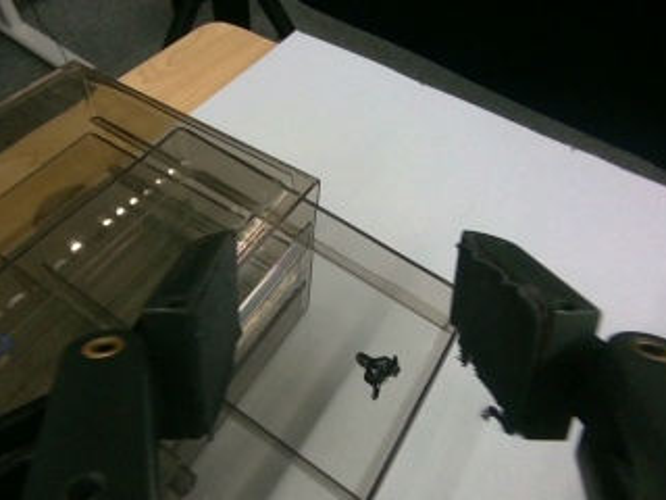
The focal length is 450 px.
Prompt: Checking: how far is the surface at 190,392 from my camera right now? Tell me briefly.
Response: 7.4 cm from the camera.

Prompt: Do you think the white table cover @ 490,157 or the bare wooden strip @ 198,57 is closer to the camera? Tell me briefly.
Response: The white table cover is the nearer one.

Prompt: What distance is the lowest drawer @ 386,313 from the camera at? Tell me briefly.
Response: Estimated at 18.6 cm.

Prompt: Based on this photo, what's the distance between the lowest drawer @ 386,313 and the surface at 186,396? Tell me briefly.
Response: 12.1 cm or so.

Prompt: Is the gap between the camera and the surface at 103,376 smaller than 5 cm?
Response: No.

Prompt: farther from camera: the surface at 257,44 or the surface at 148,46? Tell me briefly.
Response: The surface at 148,46.

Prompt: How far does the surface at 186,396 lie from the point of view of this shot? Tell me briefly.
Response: 7.4 cm or so.

